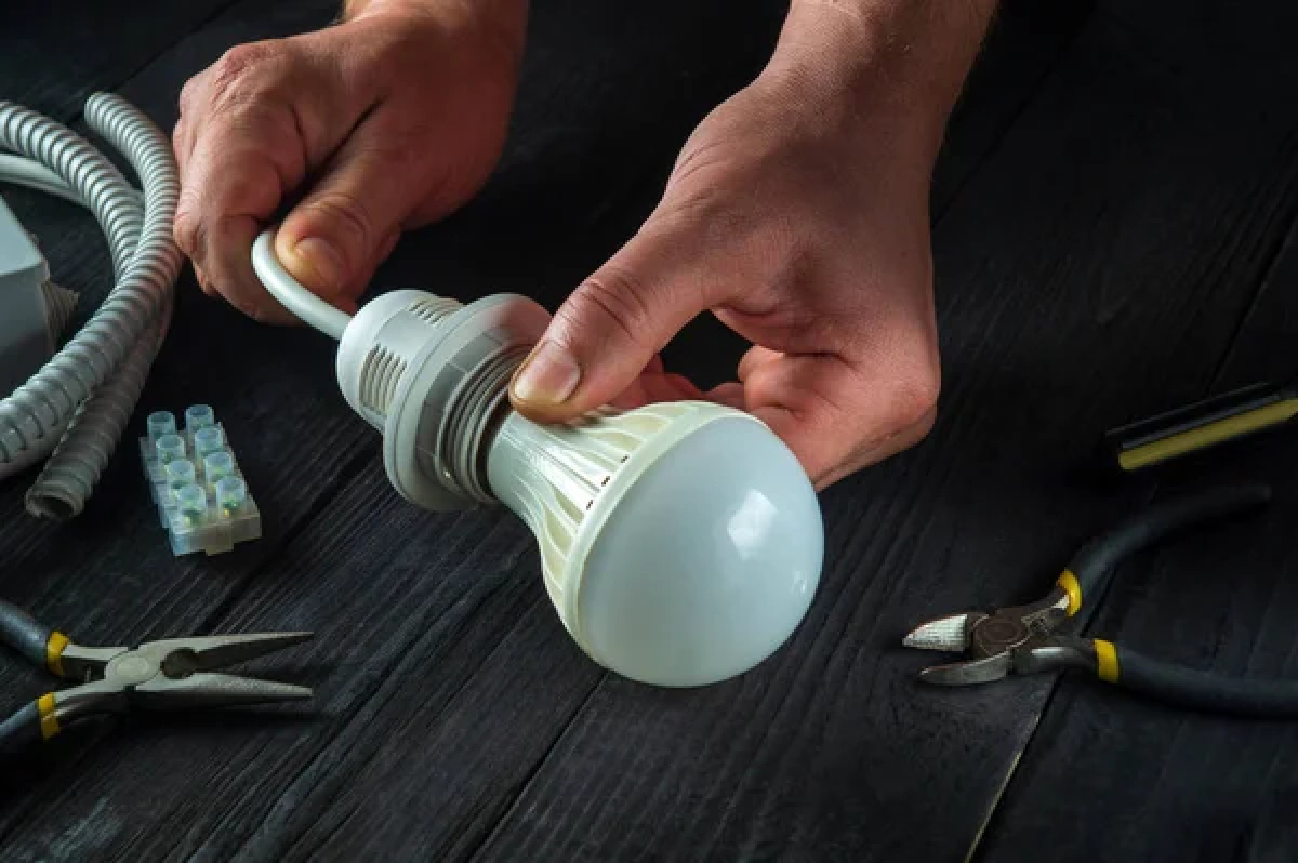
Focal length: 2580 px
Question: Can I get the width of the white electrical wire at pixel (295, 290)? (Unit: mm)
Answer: About 7 millimetres.

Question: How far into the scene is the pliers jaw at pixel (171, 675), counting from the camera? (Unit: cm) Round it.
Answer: About 62 centimetres.

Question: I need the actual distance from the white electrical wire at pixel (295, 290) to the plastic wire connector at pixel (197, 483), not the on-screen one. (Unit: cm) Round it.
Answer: About 6 centimetres.

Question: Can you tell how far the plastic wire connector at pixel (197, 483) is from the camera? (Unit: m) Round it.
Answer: About 0.68 metres.

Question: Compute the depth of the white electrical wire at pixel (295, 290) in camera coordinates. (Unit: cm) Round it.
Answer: About 67 centimetres.

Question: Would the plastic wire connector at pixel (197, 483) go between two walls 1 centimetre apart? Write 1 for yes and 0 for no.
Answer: 0

